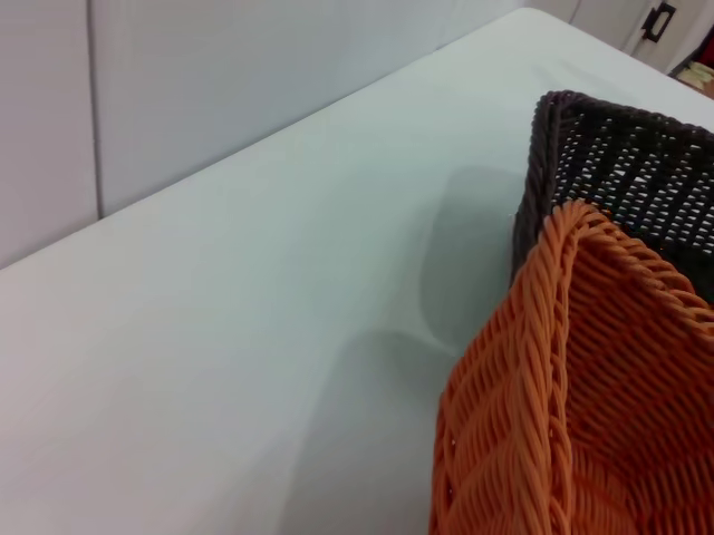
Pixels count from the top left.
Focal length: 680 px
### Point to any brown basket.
[625, 167]

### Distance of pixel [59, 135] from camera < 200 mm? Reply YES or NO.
NO

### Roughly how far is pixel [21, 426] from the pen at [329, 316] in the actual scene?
I can't answer that: there isn't a pen in the photo.

